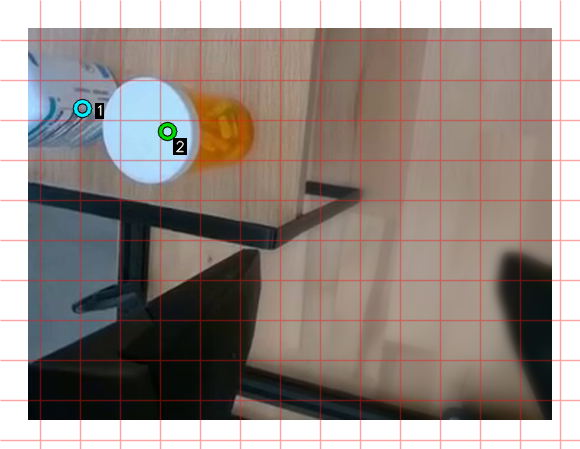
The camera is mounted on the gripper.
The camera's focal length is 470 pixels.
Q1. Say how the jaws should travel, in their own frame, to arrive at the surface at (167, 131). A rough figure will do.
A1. Left: 0.08 m; up: 0.01 m; forward: 0.10 m.

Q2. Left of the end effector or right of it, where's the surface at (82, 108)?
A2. Left.

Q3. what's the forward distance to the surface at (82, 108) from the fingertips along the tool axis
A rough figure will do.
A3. 0.15 m.

